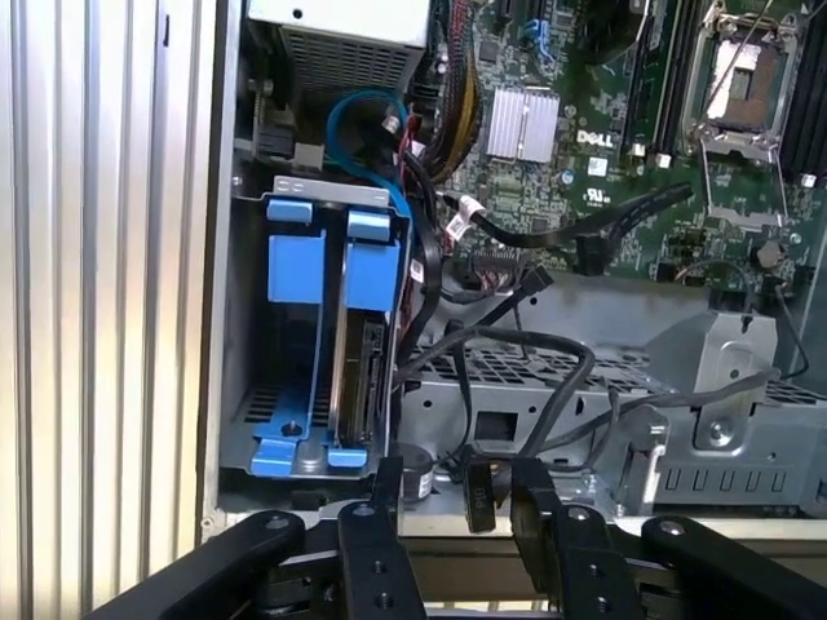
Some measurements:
Width across the silver finned heatsink located at (x=523, y=115), please. Report lengths in millimeters. -> 42
Need depth of the motherboard located at (x=685, y=96) from the camera. Report lengths in millimeters. -> 345
